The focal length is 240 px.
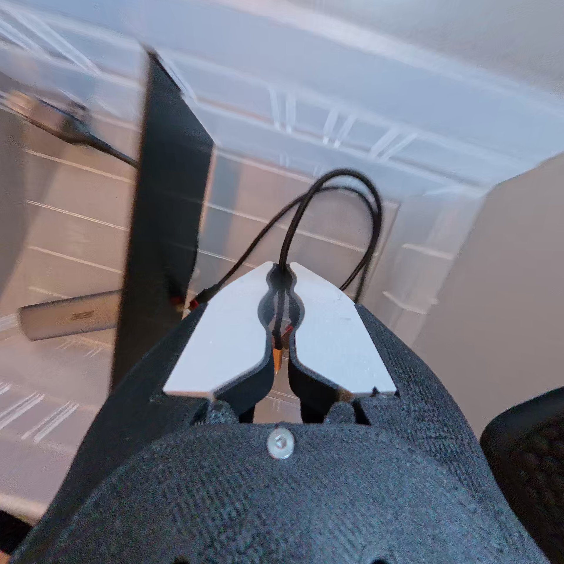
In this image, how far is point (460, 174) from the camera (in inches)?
4.22

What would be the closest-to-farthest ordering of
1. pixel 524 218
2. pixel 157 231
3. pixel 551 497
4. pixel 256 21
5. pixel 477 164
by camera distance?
pixel 256 21
pixel 477 164
pixel 157 231
pixel 524 218
pixel 551 497

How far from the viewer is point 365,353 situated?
75 millimetres

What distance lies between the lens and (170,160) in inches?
4.34

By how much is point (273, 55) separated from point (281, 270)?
0.288 feet

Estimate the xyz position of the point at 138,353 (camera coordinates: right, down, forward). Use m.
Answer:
(-0.079, 0.039, 0.130)

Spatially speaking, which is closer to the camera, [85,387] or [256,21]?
[256,21]

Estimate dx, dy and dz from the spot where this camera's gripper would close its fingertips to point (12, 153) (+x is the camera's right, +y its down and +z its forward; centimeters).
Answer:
(-19.0, -8.2, 2.3)

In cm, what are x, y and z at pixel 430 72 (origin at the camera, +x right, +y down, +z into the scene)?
(3.8, -5.4, 6.1)

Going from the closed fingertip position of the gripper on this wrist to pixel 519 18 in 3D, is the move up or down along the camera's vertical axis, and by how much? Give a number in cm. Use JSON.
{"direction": "up", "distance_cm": 14.0}

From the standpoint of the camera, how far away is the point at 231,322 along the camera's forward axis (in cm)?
8.6

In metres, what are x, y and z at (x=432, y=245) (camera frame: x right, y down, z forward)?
(0.079, -0.019, 0.124)

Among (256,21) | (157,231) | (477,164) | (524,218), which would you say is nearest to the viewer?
(256,21)

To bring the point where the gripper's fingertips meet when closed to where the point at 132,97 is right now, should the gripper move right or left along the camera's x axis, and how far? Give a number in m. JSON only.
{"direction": "left", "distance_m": 0.078}

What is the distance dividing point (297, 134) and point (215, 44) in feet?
0.161

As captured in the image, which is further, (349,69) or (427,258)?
(427,258)

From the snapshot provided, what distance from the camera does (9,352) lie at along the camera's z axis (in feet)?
0.588

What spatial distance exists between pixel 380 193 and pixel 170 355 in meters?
0.157

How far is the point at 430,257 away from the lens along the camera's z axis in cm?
12.5

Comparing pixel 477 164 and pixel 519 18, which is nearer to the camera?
pixel 477 164

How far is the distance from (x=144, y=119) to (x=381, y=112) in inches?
3.32

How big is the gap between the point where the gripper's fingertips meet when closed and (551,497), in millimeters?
294

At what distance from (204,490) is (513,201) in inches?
8.90

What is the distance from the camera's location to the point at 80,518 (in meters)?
0.040

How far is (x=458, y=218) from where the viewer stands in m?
0.119

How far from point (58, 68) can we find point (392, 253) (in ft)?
0.684

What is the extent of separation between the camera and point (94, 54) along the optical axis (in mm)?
95
